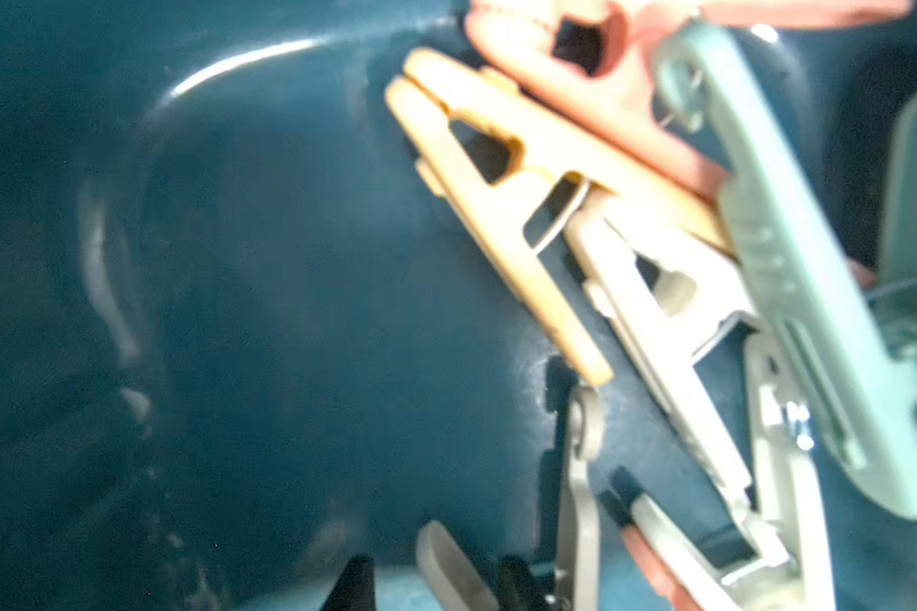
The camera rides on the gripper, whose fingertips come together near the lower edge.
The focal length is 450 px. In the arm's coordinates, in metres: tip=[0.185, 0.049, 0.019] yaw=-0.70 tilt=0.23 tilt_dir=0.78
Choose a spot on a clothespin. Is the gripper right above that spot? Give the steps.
Clothespin: pixel (637, 1)
Spot straight below the gripper: (441, 588)
Gap right in the picture: about 0.026 m
Gap up in the picture: about 0.099 m
Picture right, in the arm's axes = (cos(yaw), sin(yaw)) = (cos(-0.70), sin(-0.70)) = (0.765, -0.644)
Picture up, in the arm's axes = (-sin(yaw), cos(yaw)) = (0.644, 0.765)
Move = gap right * picture right + gap up * picture up = 0.026 * (0.765, -0.644) + 0.099 * (0.644, 0.765) = (0.084, 0.059) m
Goal = tip + move = (0.185, 0.049) + (0.084, 0.059) = (0.269, 0.108) m
Length of the move = sqrt(0.084^2 + 0.059^2) = 0.103 m
Lined up (within 0.02 m)? 0.103 >= 0.02, so no
